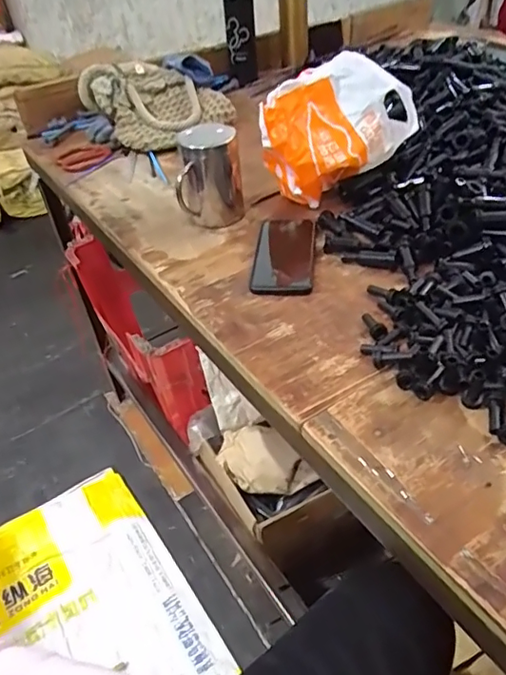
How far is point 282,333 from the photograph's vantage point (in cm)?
57.8

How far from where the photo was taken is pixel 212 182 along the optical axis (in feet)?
2.428

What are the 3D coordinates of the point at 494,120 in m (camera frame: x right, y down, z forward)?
(0.351, -0.317, 0.782)

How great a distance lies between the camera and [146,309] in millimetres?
1335

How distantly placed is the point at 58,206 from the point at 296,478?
0.769 metres

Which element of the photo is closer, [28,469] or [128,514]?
[128,514]

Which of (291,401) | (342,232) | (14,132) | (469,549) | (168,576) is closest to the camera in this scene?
(469,549)

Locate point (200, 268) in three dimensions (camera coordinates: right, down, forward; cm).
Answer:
(-6.6, -8.7, 67.5)

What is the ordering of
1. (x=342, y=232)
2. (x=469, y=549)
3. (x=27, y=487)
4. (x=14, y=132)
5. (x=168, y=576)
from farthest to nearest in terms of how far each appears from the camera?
(x=14, y=132)
(x=27, y=487)
(x=168, y=576)
(x=342, y=232)
(x=469, y=549)

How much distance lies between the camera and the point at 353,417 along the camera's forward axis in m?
0.485

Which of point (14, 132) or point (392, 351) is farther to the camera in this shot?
point (14, 132)

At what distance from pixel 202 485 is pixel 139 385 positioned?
0.328 metres

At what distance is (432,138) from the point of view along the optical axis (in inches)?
30.59

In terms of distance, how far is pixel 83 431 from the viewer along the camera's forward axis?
141.7cm

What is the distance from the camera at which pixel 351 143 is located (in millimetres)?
692

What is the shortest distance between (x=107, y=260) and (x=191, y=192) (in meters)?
0.475

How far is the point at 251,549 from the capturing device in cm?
100.3

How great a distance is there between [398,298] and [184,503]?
0.843m

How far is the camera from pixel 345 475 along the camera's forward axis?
0.444 m

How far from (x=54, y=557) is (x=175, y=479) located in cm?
30.4

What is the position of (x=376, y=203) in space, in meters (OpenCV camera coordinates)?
(0.167, -0.181, 0.729)

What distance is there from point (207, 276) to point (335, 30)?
35.97 inches

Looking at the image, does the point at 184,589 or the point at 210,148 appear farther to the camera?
the point at 184,589
